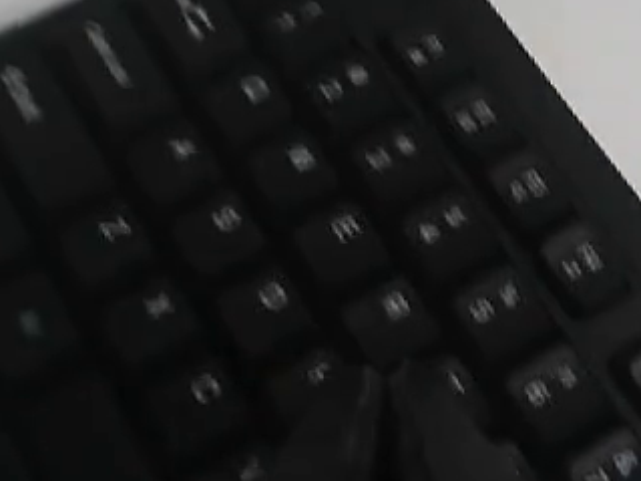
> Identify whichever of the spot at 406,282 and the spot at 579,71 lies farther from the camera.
From the camera's viewpoint, the farther of the spot at 406,282 and the spot at 579,71 is the spot at 579,71.
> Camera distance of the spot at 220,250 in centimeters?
The z-distance from the camera to the spot at 220,250 is 19.1cm.
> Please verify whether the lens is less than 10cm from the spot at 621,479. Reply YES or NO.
NO.
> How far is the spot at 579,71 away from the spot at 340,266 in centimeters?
Going straight from the spot at 579,71 to the spot at 340,266 covers 8.3cm.
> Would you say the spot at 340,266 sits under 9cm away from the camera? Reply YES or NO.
NO.
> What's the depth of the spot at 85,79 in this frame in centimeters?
In camera coordinates, the spot at 85,79 has a depth of 20.4cm.
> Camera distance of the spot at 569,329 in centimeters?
As far as I can tell, the spot at 569,329 is 18.8cm from the camera.
